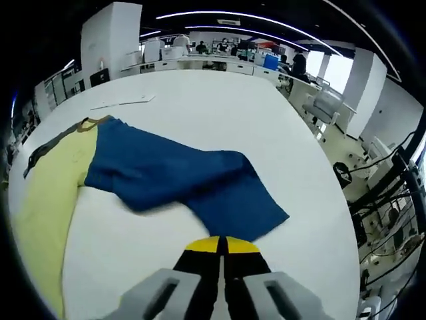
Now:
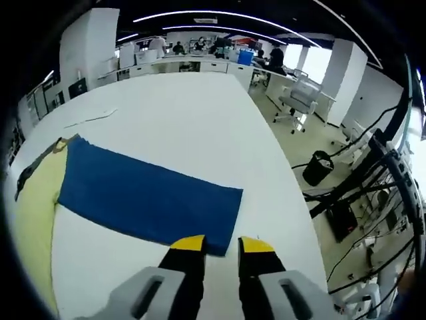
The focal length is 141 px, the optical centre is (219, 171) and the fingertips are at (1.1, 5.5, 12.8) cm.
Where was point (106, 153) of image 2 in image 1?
[146, 134]
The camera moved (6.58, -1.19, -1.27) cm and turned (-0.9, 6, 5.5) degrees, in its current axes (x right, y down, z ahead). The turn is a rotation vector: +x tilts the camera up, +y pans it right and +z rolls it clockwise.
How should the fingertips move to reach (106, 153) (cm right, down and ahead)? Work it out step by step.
Match in image 1: (146, 134)
Lens distortion: too large to triangulate
Estimated depth ≈ 21.2 cm
Right of the camera ≈ -22.3 cm
Down from the camera ≈ -3.7 cm
Offset = (right, down, depth) - fingertips = (-22.3, -3.7, 21.2) - (1.1, 5.5, 12.8) = (-23.4, -9.2, 8.4) cm
Is that point where the fingertips would close? no
